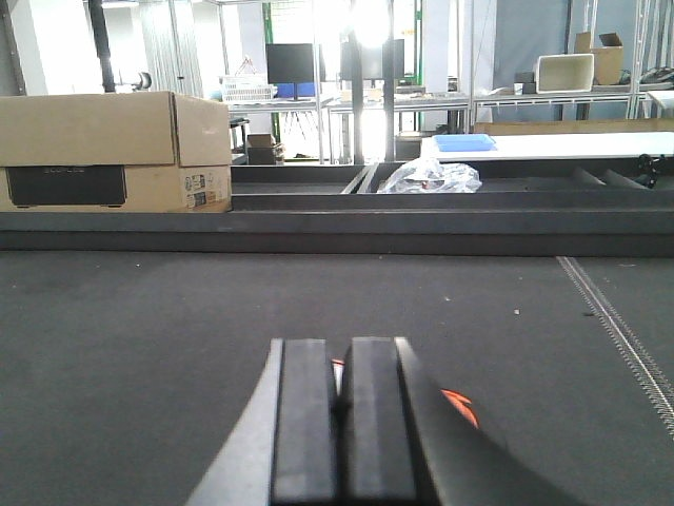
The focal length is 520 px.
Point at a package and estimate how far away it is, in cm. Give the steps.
Position in the image: (422, 174)
Edges: (391, 176), (478, 176)
Size in the image = 478 - 391 = 87 px
Physical size: about 27.7 cm
Distance from the camera = focal length * physical size / size in the image = 520 * 27.7 / 87 = 165.6 cm
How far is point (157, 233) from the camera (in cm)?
99.3
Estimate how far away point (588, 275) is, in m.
0.799
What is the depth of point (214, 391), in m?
0.564
